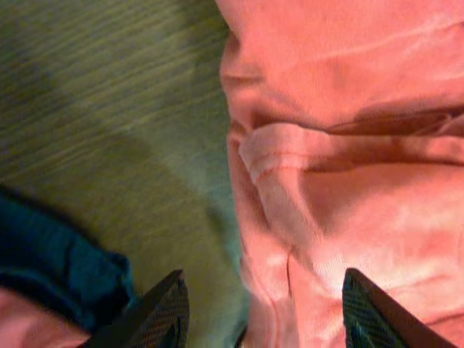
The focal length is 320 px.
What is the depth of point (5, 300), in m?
0.14
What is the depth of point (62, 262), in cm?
16.7
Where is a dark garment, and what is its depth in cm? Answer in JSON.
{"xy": [25, 252], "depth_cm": 16.3}
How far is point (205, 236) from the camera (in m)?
0.19
